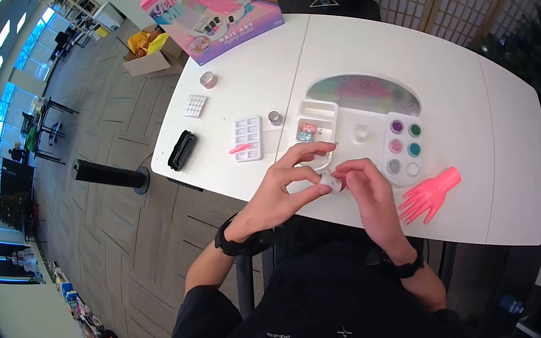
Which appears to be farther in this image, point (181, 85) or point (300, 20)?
point (181, 85)

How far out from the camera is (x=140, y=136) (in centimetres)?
177.7

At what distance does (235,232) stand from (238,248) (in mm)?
42

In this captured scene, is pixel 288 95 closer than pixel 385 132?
No

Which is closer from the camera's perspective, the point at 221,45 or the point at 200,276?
the point at 200,276

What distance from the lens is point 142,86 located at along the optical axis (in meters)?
1.869

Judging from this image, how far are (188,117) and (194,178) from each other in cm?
18.7

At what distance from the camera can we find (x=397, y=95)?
0.390m

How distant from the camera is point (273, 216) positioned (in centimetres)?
29.0

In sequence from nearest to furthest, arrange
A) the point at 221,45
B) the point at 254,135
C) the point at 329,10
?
the point at 254,135 → the point at 221,45 → the point at 329,10

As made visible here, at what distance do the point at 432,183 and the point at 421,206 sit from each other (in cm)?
5.6

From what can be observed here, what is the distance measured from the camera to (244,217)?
0.310 metres

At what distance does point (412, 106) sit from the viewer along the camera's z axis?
344 millimetres

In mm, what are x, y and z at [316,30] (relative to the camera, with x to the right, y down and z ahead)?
(136, -416, 524)

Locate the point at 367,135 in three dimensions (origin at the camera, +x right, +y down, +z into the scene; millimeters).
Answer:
(201, -69, 403)

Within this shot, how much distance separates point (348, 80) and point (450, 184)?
0.331m

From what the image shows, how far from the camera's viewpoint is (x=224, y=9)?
1.457 feet

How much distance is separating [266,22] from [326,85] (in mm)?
318

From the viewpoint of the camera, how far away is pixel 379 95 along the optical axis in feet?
1.331

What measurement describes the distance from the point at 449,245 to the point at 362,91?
450 millimetres

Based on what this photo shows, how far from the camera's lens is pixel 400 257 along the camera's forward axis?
25.0cm

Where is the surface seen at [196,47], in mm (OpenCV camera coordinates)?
(-226, -365, 537)

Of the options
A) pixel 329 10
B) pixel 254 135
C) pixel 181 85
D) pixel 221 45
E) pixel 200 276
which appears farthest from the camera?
pixel 329 10
